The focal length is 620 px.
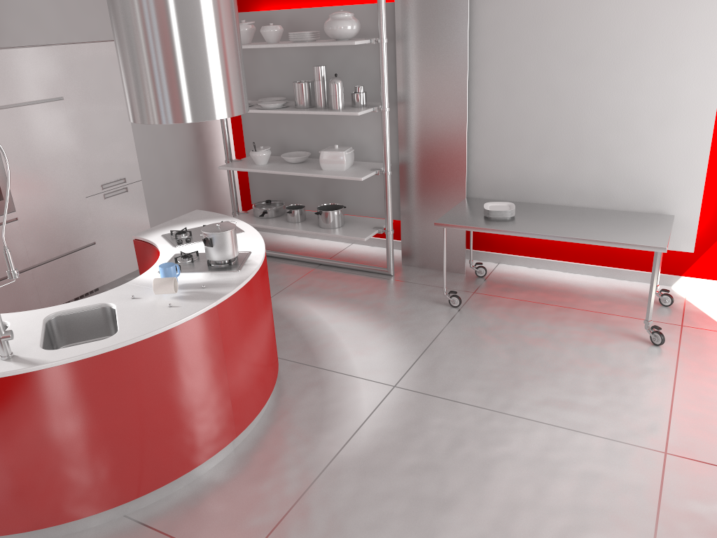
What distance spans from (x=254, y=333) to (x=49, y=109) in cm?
269

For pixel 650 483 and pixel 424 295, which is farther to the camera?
pixel 424 295

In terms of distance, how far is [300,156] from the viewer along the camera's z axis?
223 inches

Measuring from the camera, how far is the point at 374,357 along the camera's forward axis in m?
4.13

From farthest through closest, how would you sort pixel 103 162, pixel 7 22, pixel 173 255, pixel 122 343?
1. pixel 103 162
2. pixel 7 22
3. pixel 173 255
4. pixel 122 343

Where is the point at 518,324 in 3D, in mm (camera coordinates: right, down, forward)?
(1149, 400, 4458)

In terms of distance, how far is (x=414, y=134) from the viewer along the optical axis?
202 inches

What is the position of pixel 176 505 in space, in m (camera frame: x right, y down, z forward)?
(-0.86, 1.12, 2.95)

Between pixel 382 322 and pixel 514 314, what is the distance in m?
0.99

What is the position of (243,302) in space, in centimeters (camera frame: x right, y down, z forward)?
(-59, 17, 318)

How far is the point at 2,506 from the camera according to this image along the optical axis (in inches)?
104

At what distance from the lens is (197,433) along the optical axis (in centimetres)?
301

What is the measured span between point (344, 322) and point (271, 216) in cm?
162

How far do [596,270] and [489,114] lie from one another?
5.18 ft

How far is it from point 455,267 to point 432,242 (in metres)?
0.29

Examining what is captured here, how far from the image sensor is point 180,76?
3045 millimetres

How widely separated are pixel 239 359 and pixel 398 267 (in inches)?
103

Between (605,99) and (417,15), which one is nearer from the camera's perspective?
(605,99)

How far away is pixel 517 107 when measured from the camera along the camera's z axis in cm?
473

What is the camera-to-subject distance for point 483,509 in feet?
9.26

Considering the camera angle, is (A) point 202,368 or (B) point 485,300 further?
(B) point 485,300

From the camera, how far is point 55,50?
464cm

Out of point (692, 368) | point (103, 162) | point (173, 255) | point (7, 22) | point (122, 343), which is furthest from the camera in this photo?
point (103, 162)
